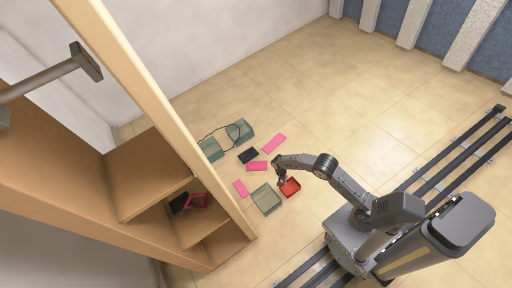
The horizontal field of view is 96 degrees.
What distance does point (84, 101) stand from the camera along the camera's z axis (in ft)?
7.774

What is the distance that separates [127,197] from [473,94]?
113.73 inches

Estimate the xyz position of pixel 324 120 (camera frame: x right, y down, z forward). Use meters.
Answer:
(0.677, -0.232, 2.278)

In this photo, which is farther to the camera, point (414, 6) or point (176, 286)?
point (414, 6)

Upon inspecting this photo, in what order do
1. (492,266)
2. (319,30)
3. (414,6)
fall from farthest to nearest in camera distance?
(319,30) → (414,6) → (492,266)

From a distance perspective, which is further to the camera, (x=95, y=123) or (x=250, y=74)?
(x=250, y=74)

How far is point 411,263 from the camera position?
86.7 centimetres

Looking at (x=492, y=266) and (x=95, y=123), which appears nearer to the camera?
(x=492, y=266)

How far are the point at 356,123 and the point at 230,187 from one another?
52.10 inches

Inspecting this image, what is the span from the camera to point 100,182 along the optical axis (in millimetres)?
891

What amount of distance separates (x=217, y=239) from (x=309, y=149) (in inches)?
43.22

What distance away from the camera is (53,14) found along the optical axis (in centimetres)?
184.2

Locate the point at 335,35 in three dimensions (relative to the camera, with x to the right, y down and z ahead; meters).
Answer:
(1.050, -1.432, 3.044)

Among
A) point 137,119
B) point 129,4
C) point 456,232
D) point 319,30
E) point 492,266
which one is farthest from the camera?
point 319,30

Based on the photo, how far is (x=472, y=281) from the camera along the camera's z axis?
4.559 ft

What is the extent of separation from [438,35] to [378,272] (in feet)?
7.883

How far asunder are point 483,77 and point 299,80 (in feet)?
5.750

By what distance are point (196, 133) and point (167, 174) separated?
63.66 inches

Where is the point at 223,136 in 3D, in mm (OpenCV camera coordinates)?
(-337, -78, 2392)

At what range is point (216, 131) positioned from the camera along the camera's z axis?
2.449 meters

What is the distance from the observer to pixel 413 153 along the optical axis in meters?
1.918

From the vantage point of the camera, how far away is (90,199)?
2.503ft

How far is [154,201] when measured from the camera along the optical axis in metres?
0.866
